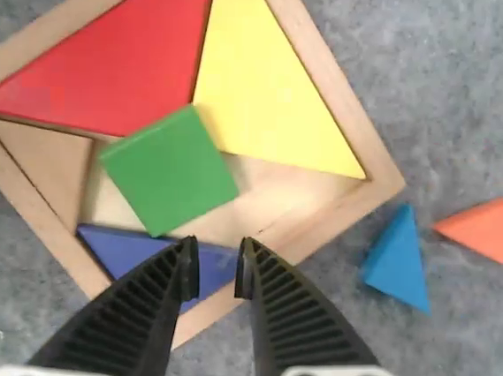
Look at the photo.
Which one is deeper in the image, the green square or the small light blue triangle at (397, 258)? Reply in plain English.
It would be the small light blue triangle.
Give the 3D distance separating the small light blue triangle at (397, 258) and the dark blue triangle at (127, 244). Report lengths in centimeters. Reply in plain English.
approx 10.4 centimeters
gripper aperture needed for the green square? Report lengths in centimeters. Reply in plain English.
About 3.6 centimeters, judging by the image.
Next, the distance between the large red triangle at (124, 63) and the large yellow triangle at (264, 91). Report lengths in centimeters. Reply in plain English.
Just about 4.8 centimeters.
